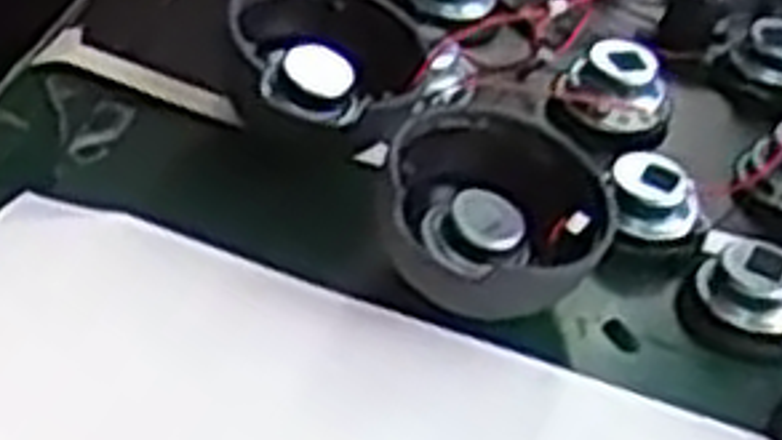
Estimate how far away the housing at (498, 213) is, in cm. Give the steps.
Opposite edges: (380, 213), (616, 213)
Real size ≈ 6.3 cm
Apparent size = 616 - 380 = 236 px
Focal length ≈ 1730 px
Depth = focal length * real size / apparent size = 1730 * 6.3 / 236 = 46.2 cm
